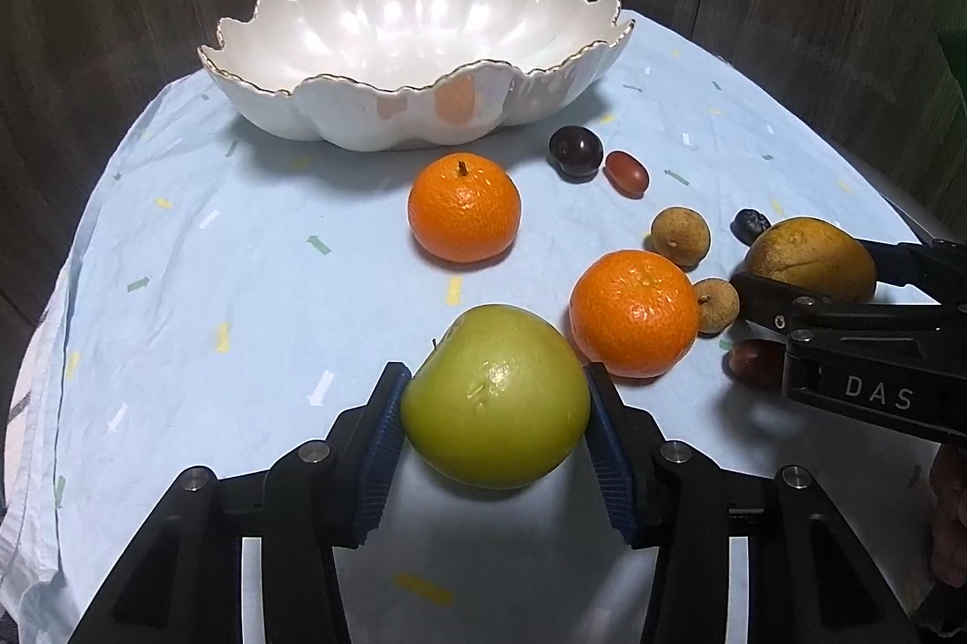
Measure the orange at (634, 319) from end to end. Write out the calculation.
Physical span ≈ 4.1 cm
Endpoints: (634, 250), (634, 377)
Apparent span = 377 - 250 = 127 px
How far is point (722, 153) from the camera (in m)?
0.237
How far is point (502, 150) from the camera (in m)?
0.227
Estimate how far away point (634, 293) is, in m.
0.125
